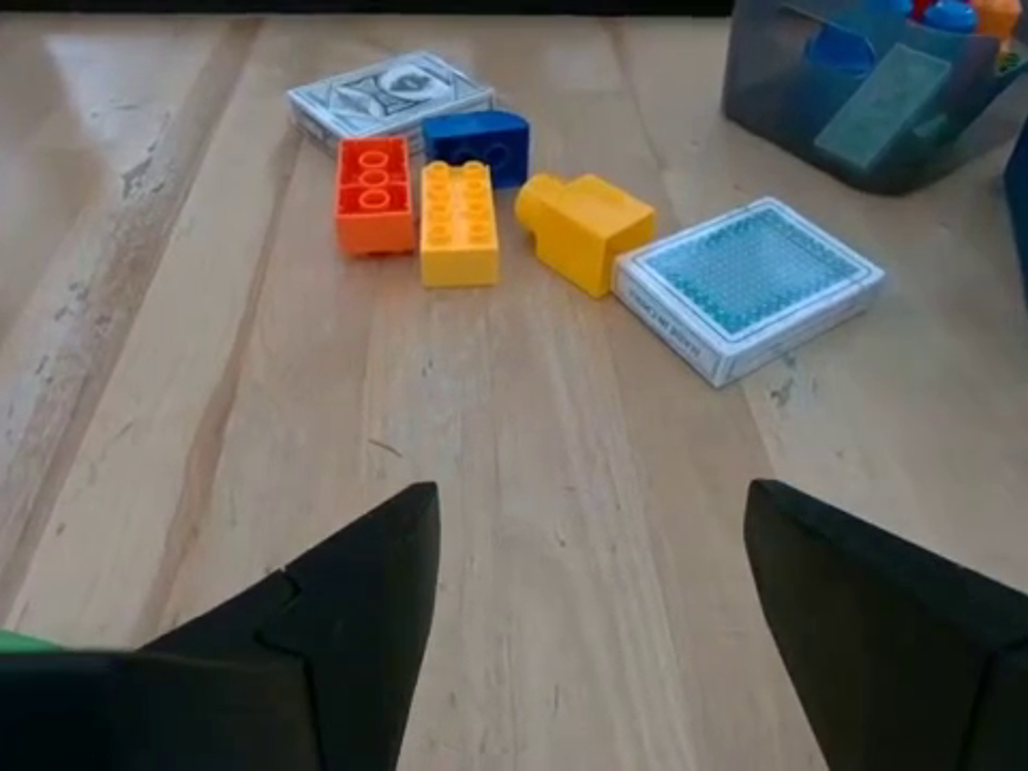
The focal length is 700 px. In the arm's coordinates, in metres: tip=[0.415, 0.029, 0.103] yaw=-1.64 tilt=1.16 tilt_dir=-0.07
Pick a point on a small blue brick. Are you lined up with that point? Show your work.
Small blue brick: at (476, 142)
Spot straight below the gripper: (563, 736)
Error right in the image ≈ -0.033 m
Error up in the image ≈ 0.248 m
Image right, in the arm's axes = (cos(yaw), sin(yaw)) = (cos(-1.64), sin(-1.64)) = (-0.069, -0.998)
Image up, in the arm's axes = (-sin(yaw), cos(yaw)) = (0.998, -0.069)
Move = error right × image right + error up × image up = -0.033 × (-0.069, -0.998) + 0.248 × (0.998, -0.069) = (0.250, 0.016) m
Target = tip + move = (0.415, 0.029) + (0.250, 0.016) = (0.665, 0.045) m
Length of the move = √(0.250² + 0.016²) = 0.251 m
Lined up (within 0.02 m)? 0.251 ≥ 0.02, so no
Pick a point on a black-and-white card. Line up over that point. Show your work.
Black-and-white card: at (390, 95)
Spot straight below the gripper: (563, 736)
Error right in the image ≈ -0.082 m
Error up in the image ≈ 0.304 m
Image right, in the arm's axes = (cos(yaw), sin(yaw)) = (cos(-1.64), sin(-1.64)) = (-0.069, -0.998)
Image up, in the arm's axes = (-sin(yaw), cos(yaw)) = (0.998, -0.069)
Move = error right × image right + error up × image up = -0.082 × (-0.069, -0.998) + 0.304 × (0.998, -0.069) = (0.309, 0.061) m
Target = tip + move = (0.415, 0.029) + (0.309, 0.061) = (0.724, 0.090) m
Length of the move = √(0.309² + 0.061²) = 0.315 m
Lined up before moving (within 0.02 m)? 0.315 ≥ 0.02, so no
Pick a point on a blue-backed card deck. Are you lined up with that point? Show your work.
Blue-backed card deck: at (748, 288)
Spot straight below the gripper: (563, 736)
Error right in the image ≈ 0.077 m
Error up in the image ≈ 0.158 m
Image right, in the arm's axes = (cos(yaw), sin(yaw)) = (cos(-1.64), sin(-1.64)) = (-0.069, -0.998)
Image up, in the arm's axes = (-sin(yaw), cos(yaw)) = (0.998, -0.069)
Move = error right × image right + error up × image up = 0.077 × (-0.069, -0.998) + 0.158 × (0.998, -0.069) = (0.152, -0.088) m
Target = tip + move = (0.415, 0.029) + (0.152, -0.088) = (0.567, -0.059) m
Length of the move = √(0.152² + (-0.088)²) = 0.176 m
Lined up (within 0.02 m)? 0.176 ≥ 0.02, so no
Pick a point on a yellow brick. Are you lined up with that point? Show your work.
Yellow brick: at (583, 228)
Spot straight below the gripper: (563, 736)
Error right in the image ≈ 0.013 m
Error up in the image ≈ 0.177 m
Image right, in the arm's axes = (cos(yaw), sin(yaw)) = (cos(-1.64), sin(-1.64)) = (-0.069, -0.998)
Image up, in the arm's axes = (-sin(yaw), cos(yaw)) = (0.998, -0.069)
Move = error right × image right + error up × image up = 0.013 × (-0.069, -0.998) + 0.177 × (0.998, -0.069) = (0.176, -0.025) m
Target = tip + move = (0.415, 0.029) + (0.176, -0.025) = (0.591, 0.004) m
Length of the move = √(0.176² + (-0.025)²) = 0.178 m
Lined up (within 0.02 m)? 0.178 ≥ 0.02, so no
